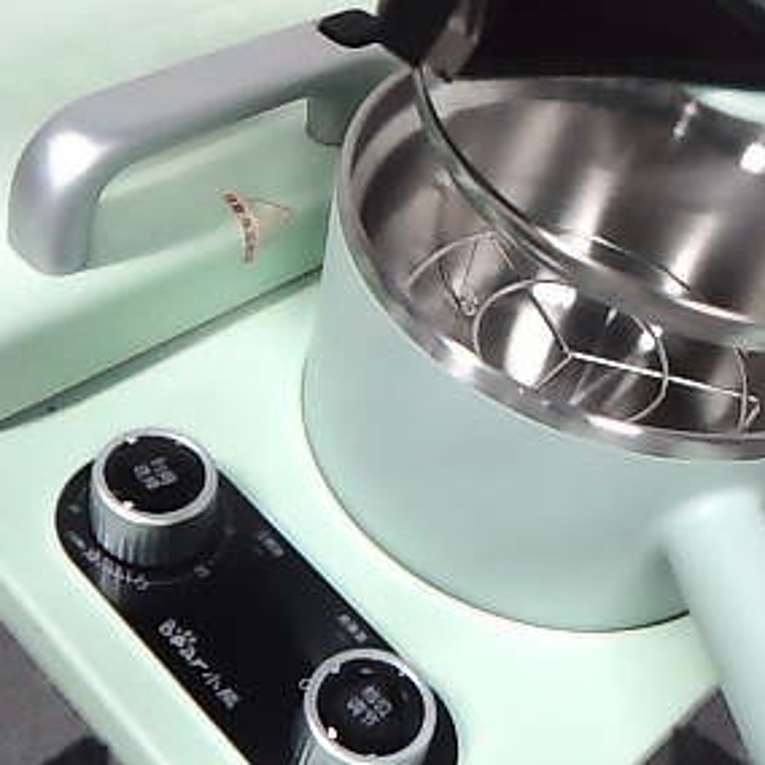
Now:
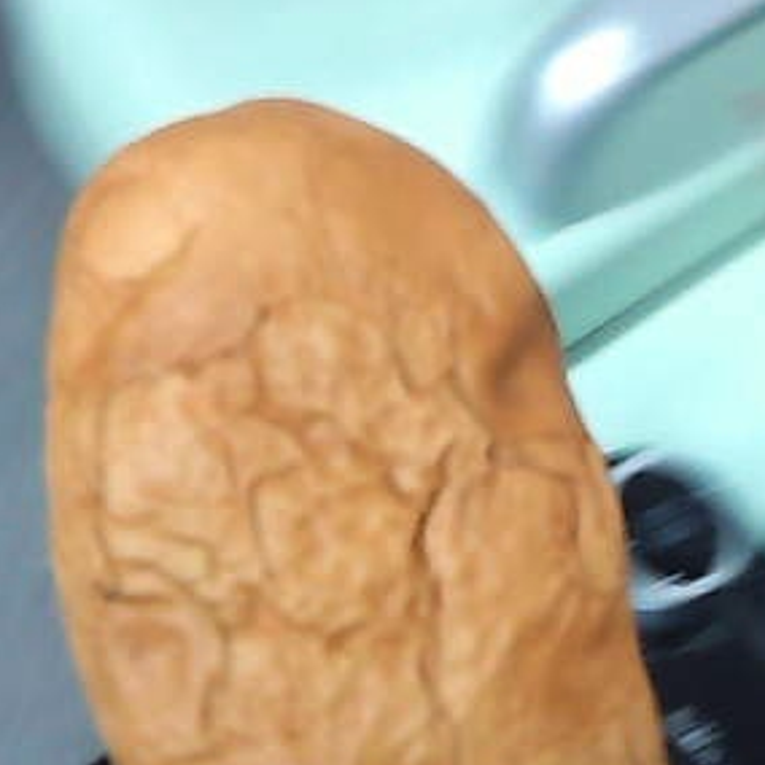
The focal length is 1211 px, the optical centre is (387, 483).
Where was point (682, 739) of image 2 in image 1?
[170, 639]
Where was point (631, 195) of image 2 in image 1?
[129, 254]
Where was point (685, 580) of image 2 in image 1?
[166, 511]
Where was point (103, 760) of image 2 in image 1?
on the gripper
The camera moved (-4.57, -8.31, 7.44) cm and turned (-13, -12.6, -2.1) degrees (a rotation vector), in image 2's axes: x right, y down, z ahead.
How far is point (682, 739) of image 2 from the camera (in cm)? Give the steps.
In image 1: (170, 639)
Lens distortion: small
Corrected for the turn = (170, 639) rotated by (13, 12.6, 2.1) degrees = (439, 359)
Shift in y = 359 - 739 = -380 px
Pixels from centre = 359 - 483 = -124 px
Depth = (focal length · move down - pixels from centre · move ahead) / shift = (1211 · (-8.31) - (-124) · 7.44) / (-380) = (-10063.41 - (-922.56)) / (-380) = -9140.85 / (-380) = 24.1 cm
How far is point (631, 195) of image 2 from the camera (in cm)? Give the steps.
In image 1: (129, 254)
Lens distortion: small
Corrected for the turn = (129, 254) rotated by (13, 12.6, 2.1) degrees = (406, -46)
Shift in y = -46 - 195 = -241 px
Pixels from centre = -46 - 483 = -529 px
Depth = (focal length · move down - pixels from centre · move ahead) / shift = (1211 · (-8.31) - (-529) · 7.44) / (-241) = (-10063.41 - (-3935.76)) / (-241) = -6127.65 / (-241) = 25.4 cm
